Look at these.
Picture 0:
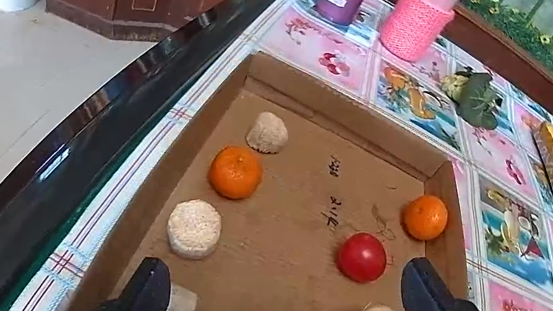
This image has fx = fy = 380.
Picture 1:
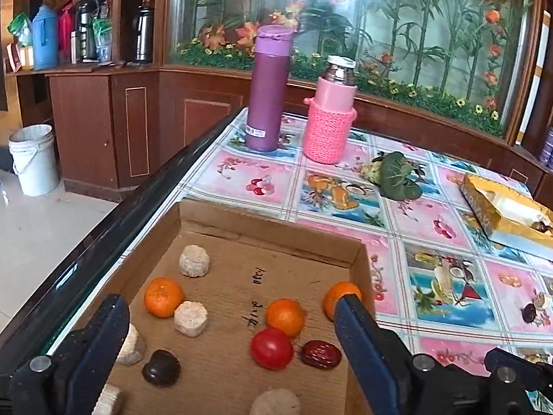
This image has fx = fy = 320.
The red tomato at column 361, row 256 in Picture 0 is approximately 3.2 centimeters in width.
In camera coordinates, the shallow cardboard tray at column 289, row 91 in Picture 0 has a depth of 32.5 centimeters.
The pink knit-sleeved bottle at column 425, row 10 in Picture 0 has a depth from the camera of 47.8 centimeters.
